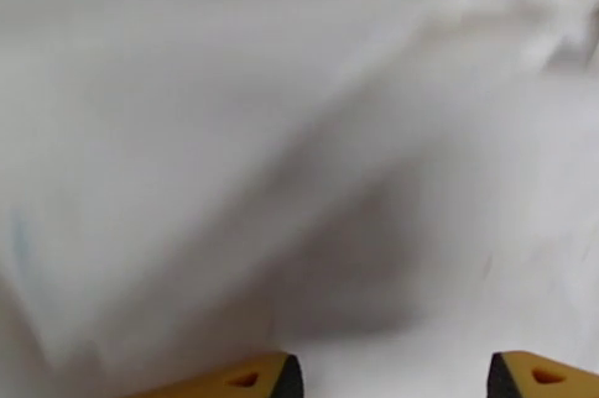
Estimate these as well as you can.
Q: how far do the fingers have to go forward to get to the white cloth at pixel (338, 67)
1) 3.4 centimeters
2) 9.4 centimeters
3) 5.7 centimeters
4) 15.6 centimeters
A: 3
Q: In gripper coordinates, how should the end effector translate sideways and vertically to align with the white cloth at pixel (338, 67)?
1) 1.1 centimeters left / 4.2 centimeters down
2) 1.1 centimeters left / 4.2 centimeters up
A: 2
